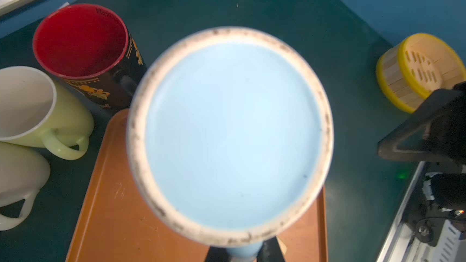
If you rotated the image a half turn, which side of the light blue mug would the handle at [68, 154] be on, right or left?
Right.

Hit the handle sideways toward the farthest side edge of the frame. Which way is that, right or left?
Right.

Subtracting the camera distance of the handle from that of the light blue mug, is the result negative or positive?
Negative.

